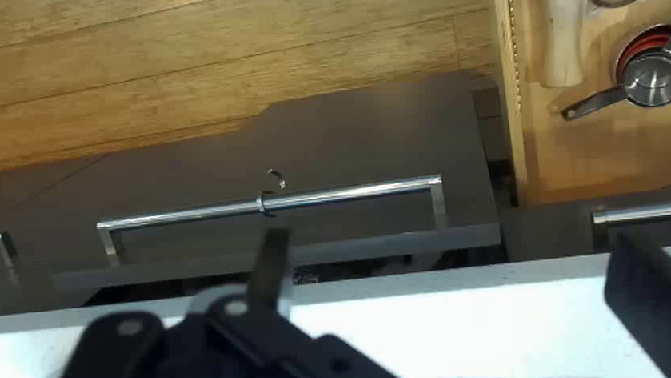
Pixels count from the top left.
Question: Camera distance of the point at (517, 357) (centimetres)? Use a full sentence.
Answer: The distance from the camera to the point at (517, 357) is 45.0 cm.

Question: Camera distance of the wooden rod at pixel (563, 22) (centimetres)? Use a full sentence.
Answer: The distance from the camera to the wooden rod at pixel (563, 22) is 62.8 cm.

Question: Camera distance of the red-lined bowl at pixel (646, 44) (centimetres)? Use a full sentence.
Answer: The distance from the camera to the red-lined bowl at pixel (646, 44) is 61.7 cm.

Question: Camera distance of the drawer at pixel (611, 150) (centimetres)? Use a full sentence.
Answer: The distance from the camera to the drawer at pixel (611, 150) is 67.8 cm.

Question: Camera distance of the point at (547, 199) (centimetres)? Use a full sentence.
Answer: The distance from the camera to the point at (547, 199) is 70.8 cm.

